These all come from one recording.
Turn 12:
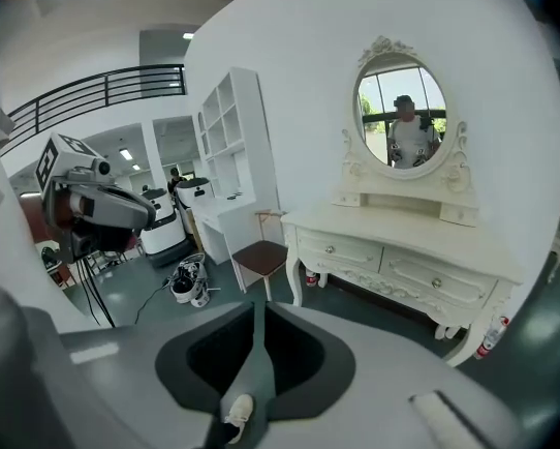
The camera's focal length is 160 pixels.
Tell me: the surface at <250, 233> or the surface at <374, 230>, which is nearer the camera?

The surface at <374, 230>.

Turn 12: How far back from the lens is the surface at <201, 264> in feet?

About 5.8 feet.

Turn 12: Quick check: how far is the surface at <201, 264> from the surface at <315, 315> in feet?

About 6.5 feet.

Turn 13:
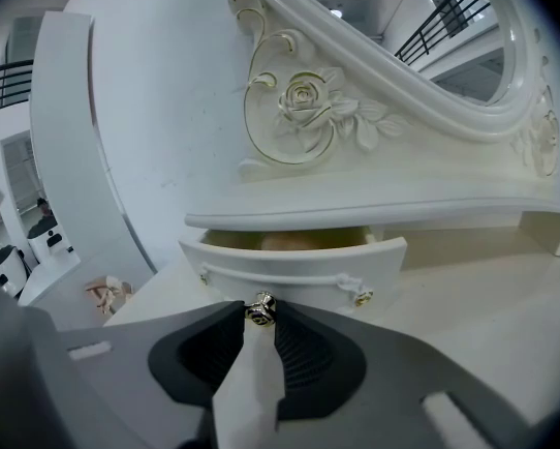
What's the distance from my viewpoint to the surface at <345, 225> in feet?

About 0.3 feet.

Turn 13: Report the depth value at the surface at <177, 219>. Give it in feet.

About 1.4 feet.

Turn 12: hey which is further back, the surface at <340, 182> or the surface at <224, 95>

The surface at <224, 95>.

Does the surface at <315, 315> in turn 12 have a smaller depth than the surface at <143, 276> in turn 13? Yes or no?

Yes.

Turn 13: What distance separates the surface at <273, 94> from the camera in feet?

About 0.6 feet.

